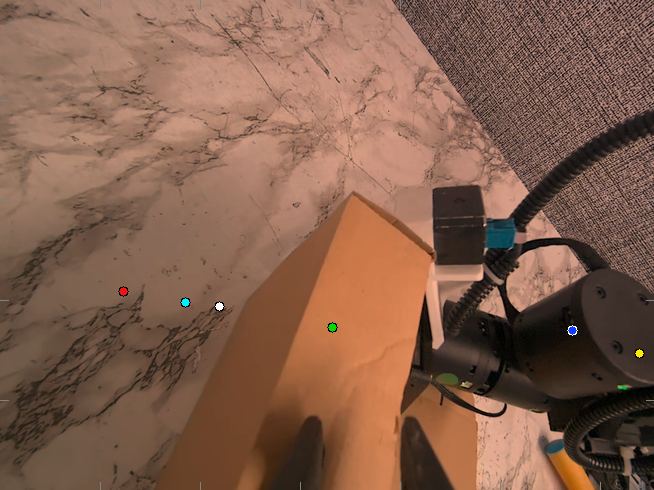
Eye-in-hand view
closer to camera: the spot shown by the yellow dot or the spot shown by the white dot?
the spot shown by the yellow dot
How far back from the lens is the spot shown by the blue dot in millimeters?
approx. 164 millimetres
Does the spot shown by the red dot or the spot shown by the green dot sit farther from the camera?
the spot shown by the red dot
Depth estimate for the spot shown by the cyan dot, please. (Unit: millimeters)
approx. 243 millimetres
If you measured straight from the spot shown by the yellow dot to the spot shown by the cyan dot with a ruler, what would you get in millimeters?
approx. 269 millimetres
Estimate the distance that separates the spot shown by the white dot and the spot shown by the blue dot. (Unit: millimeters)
approx. 224 millimetres
